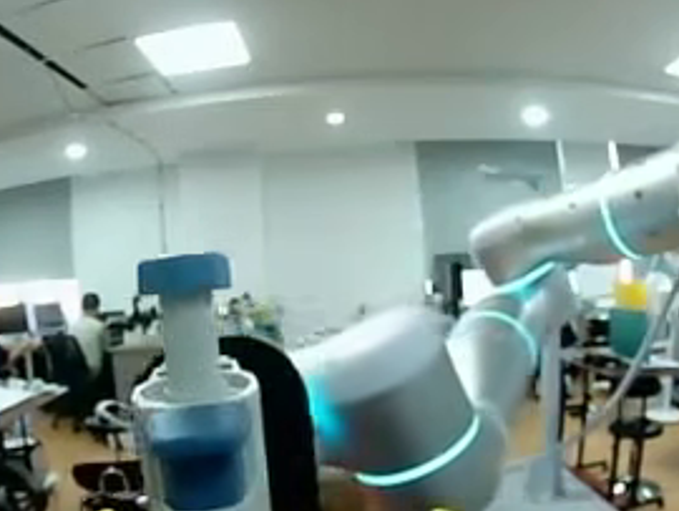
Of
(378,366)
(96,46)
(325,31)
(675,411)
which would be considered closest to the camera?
(378,366)

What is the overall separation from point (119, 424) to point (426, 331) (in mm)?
2430

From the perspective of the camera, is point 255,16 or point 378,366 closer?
point 378,366

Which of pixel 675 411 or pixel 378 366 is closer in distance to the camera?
pixel 378 366

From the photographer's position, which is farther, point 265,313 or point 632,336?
point 265,313

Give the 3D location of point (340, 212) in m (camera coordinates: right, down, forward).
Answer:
(0.018, -0.431, 5.388)

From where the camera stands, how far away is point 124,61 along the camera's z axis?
9.981 ft

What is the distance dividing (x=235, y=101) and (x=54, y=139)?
1.603m

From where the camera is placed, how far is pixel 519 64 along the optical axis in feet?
12.111

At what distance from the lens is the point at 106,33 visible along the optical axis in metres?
2.626

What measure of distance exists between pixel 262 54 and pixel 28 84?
62.00 inches

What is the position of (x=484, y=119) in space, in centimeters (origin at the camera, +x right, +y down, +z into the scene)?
(137.7, -129.3, 481.9)

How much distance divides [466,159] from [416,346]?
17.993ft

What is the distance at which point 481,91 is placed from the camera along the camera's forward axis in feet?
13.134

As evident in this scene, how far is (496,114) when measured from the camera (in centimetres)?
463.5

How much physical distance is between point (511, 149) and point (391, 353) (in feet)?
18.807

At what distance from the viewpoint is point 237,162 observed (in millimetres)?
5265

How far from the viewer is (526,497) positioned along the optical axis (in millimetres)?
2236

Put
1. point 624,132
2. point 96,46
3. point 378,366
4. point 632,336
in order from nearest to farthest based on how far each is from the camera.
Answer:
point 378,366
point 632,336
point 96,46
point 624,132

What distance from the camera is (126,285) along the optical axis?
519.6 centimetres

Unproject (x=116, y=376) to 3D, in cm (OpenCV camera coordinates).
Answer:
(-167.4, 89.7, 371.0)

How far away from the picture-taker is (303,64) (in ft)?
11.727

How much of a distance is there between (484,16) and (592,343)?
89.12 inches
